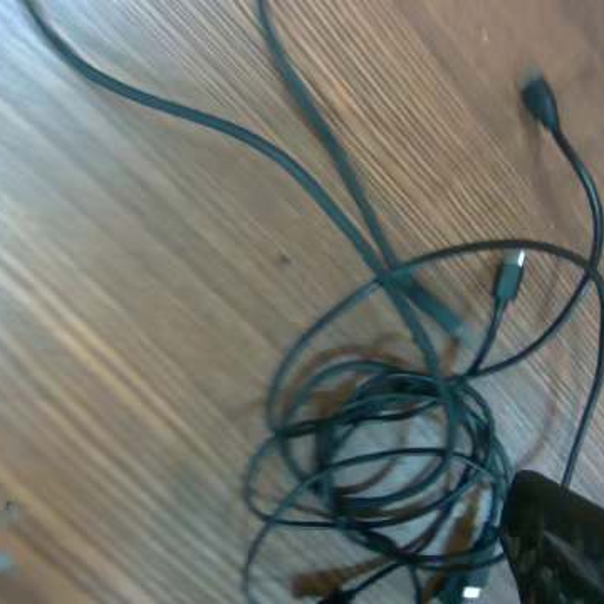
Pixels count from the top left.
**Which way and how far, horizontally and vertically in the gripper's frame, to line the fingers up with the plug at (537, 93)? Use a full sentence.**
It's 0.122 m to the right and 0.052 m up in the gripper's frame.

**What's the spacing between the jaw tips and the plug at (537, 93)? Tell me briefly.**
Something like 0.219 m.

